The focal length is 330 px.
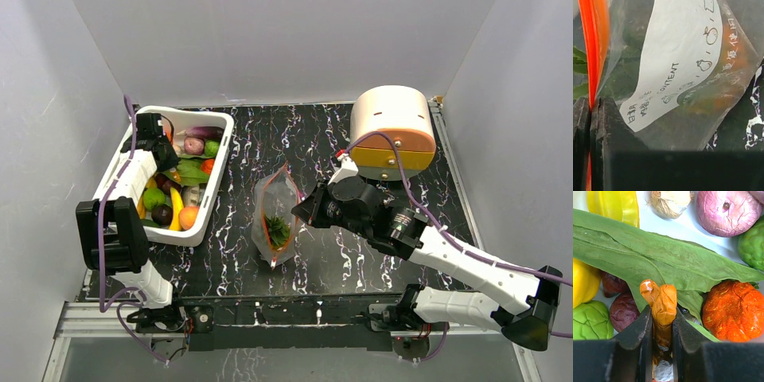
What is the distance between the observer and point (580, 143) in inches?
4.23

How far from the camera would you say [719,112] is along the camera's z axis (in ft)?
1.16

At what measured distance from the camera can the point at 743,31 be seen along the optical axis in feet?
1.11

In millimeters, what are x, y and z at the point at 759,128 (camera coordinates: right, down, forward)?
(87, 32, 350)

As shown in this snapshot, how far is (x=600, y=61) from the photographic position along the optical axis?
0.13m

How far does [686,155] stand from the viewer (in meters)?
0.04

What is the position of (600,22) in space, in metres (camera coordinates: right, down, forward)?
(-0.026, -0.027, 0.120)

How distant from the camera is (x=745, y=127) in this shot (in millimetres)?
357

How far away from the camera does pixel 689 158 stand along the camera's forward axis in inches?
1.41

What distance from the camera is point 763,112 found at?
0.35 metres

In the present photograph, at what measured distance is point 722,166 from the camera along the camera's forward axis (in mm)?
35

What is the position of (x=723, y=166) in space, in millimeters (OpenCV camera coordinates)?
(5, 7, 35)
